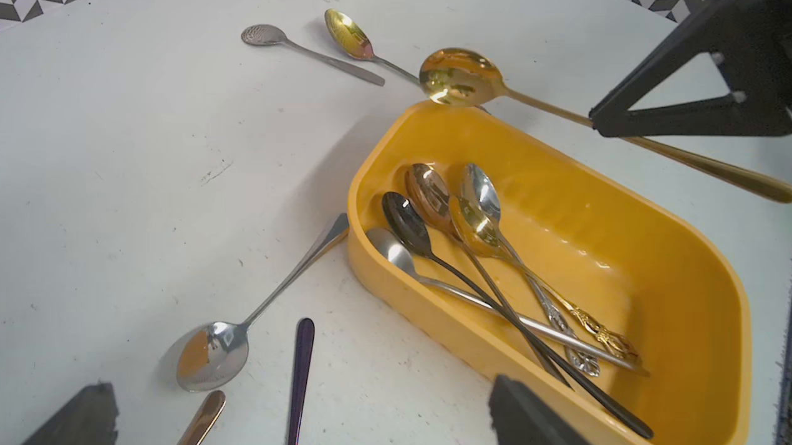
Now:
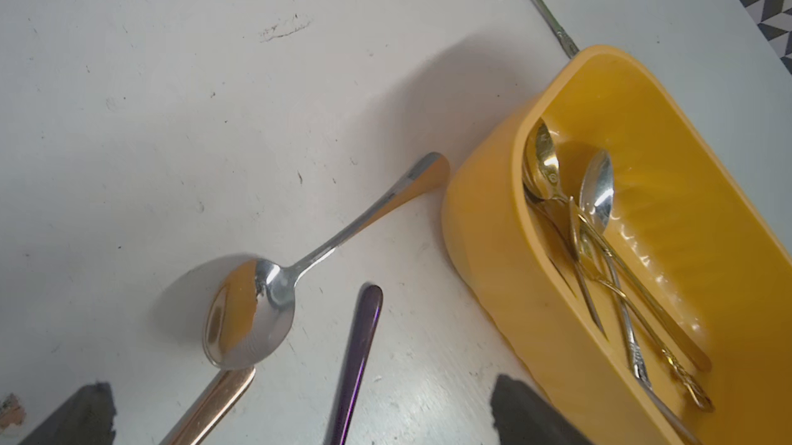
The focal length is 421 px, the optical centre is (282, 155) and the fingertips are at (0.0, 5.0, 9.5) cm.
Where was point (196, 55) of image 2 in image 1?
[159, 209]
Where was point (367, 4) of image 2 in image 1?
[273, 133]
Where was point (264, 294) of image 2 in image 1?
[215, 343]
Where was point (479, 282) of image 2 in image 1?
[384, 296]
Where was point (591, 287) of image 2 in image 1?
[497, 269]
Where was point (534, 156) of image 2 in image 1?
[416, 188]
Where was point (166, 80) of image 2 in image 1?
[142, 230]
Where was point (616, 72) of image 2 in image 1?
[441, 114]
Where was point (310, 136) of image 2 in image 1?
[244, 233]
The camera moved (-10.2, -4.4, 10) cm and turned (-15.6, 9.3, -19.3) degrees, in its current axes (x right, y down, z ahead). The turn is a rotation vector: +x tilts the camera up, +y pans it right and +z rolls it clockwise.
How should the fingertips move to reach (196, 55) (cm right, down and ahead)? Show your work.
Match in image 1: (159, 209)
Lens distortion: small
Without the rotation = (159, 209) rotated by (15.6, -9.3, 19.3) degrees = (87, 36)
Disparity in x = 87 - 196 = -109 px
Pixels from centre = 87 - 282 = -195 px
Depth = (focal length × move right - pixels from centre × move ahead) / disparity = (421 × (-10.2) - (-195) × 10) / (-109) = (-4294.2 - (-1950)) / (-109) = -2344.2 / (-109) = 21.5 cm
Right of the camera ≈ -4.4 cm
Down from the camera ≈ -4.8 cm
Offset = (right, down, depth) - fingertips = (-4.4, -4.8, 21.5) - (0.0, 5.0, 9.5) = (-4.4, -9.8, 12.0) cm
Between the fingers? no
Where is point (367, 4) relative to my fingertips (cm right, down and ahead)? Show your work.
Match in image 1: (273, 133)
Lens distortion: small
Without the rotation = (273, 133) rotated by (15.6, -9.3, 19.3) degrees = (231, 0)
Disparity in x = 231 - 367 = -136 px
Pixels from centre = 231 - 282 = -51 px
Depth = (focal length × move right - pixels from centre × move ahead) / disparity = (421 × (-10.2) - (-51) × 10) / (-136) = (-4294.2 - (-510)) / (-136) = -3784.2 / (-136) = 27.8 cm
Right of the camera ≈ 5.7 cm
Down from the camera ≈ -9.4 cm
Offset = (right, down, depth) - fingertips = (5.7, -9.4, 27.8) - (0.0, 5.0, 9.5) = (5.7, -14.4, 18.3) cm
Between the fingers? no
